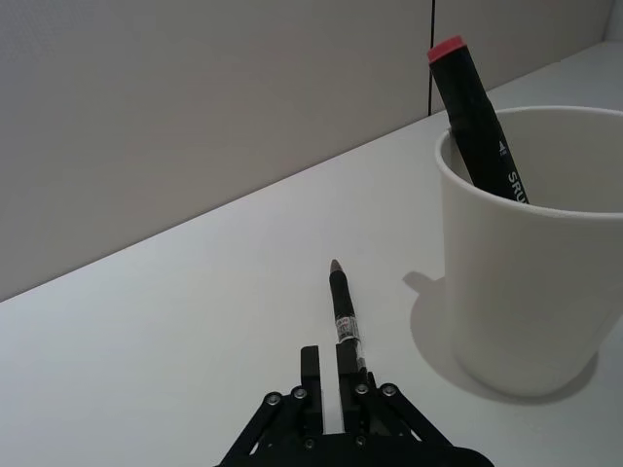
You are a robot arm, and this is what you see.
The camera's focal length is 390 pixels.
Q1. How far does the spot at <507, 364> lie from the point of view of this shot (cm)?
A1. Estimated at 17.3 centimeters.

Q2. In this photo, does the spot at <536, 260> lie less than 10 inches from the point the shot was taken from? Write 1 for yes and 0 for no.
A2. 1

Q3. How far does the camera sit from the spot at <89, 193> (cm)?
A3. The depth is 30.6 centimeters.

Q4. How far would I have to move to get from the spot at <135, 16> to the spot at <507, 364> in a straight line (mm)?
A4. Straight line: 320 millimeters.

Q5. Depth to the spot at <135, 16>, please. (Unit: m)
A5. Somewhere near 0.273 meters.

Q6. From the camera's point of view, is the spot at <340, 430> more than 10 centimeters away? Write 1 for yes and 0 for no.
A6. 1

